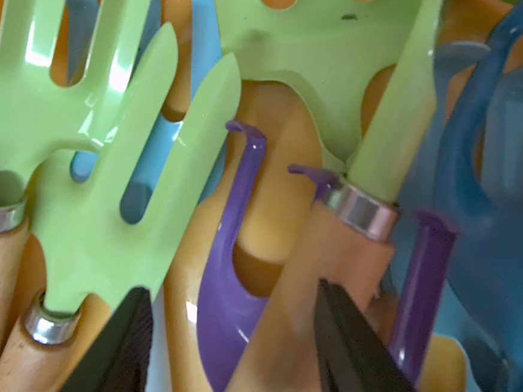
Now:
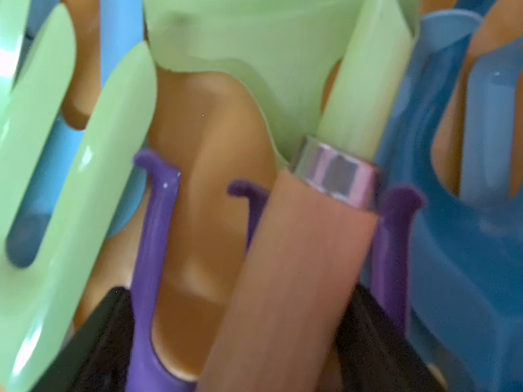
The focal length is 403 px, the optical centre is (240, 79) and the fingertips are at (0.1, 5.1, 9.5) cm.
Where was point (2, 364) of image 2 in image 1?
[113, 296]
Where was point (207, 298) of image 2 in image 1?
[270, 257]
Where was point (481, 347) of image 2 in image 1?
[496, 317]
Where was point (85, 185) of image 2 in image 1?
[180, 168]
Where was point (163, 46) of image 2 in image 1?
[241, 58]
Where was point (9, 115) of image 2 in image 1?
[124, 111]
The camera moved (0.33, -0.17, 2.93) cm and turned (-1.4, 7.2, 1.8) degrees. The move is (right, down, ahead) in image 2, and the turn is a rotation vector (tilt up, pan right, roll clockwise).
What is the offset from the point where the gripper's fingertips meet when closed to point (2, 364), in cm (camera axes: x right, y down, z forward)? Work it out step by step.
Same point in image 1: (113, 296)
Lens distortion: small
Without the rotation = (113, 296) rotated by (1.4, -7.2, -1.8) degrees = (64, 298)
Parallax in y = 298 - 364 = -66 px
Pixels from centre = 298 - 79 = 219 px
Depth = (focal length * move down - pixels from centre * move ahead) / parallax = (403 * (-0.17) - 219 * 2.93) / (-66) = (-68.51 - 641.67) / (-66) = -710.18 / (-66) = 10.8 cm
Right of the camera: about -6.4 cm
Down from the camera: about 7.1 cm
From the fingertips = (right, down, depth) - fingertips = (-6.4, 7.1, 10.8) - (0.1, 5.1, 9.5) = (-6.5, 2.0, 1.3) cm
Between the fingers? no
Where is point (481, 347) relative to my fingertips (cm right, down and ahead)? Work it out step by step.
Same point in image 1: (496, 317)
Lens distortion: small
Without the rotation = (496, 317) rotated by (1.4, -7.2, -1.8) degrees = (434, 282)
Parallax in y = 282 - 347 = -65 px
Pixels from centre = 282 - 79 = 203 px
Depth = (focal length * move down - pixels from centre * move ahead) / parallax = (403 * (-0.17) - 203 * 2.93) / (-65) = (-68.51 - 594.79) / (-65) = -663.3 / (-65) = 10.2 cm
Right of the camera: about 6.1 cm
Down from the camera: about 6.3 cm
From the fingertips = (right, down, depth) - fingertips = (6.1, 6.3, 10.2) - (0.1, 5.1, 9.5) = (6.0, 1.2, 0.7) cm
Between the fingers? no
